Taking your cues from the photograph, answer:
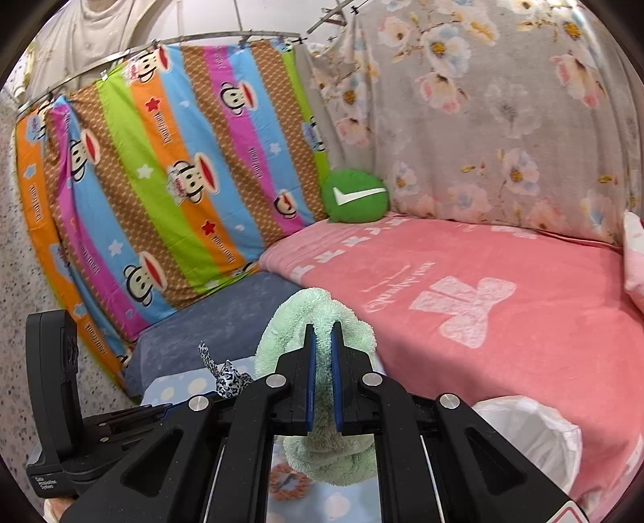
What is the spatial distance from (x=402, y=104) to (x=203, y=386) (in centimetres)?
125.2

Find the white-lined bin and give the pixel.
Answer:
[535, 438]

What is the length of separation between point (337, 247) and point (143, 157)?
893mm

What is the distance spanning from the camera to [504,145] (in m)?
0.633

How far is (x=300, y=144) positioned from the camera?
3.795 feet

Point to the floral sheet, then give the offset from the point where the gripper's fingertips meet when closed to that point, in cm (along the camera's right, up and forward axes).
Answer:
(502, 120), offset (62.3, 55.9, 45.0)

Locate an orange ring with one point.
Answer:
(290,483)

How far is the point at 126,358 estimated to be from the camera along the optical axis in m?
0.840

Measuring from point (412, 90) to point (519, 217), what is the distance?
0.668 m

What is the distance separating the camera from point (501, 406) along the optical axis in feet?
0.997

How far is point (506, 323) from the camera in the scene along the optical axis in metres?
0.438

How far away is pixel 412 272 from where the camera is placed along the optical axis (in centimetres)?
73.4

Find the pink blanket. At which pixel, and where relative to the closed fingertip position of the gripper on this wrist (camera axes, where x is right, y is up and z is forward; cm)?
(502, 281), offset (48.8, 0.6, 42.5)

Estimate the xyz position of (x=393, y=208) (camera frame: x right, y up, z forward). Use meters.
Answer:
(0.380, 0.337, 1.304)

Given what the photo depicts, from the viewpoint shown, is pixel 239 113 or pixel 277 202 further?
pixel 277 202

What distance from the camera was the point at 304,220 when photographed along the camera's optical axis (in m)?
1.294

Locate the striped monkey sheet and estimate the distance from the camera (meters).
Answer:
(160,181), 0.784 meters

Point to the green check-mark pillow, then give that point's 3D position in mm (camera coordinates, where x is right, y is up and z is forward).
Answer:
(356, 197), at (173, 379, 1259)

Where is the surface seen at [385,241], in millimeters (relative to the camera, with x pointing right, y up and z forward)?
(253, 120, 998)

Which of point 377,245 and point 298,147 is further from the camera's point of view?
point 298,147

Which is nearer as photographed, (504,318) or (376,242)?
(504,318)

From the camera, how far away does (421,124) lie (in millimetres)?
856

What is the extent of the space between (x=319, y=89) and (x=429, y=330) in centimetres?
123.6
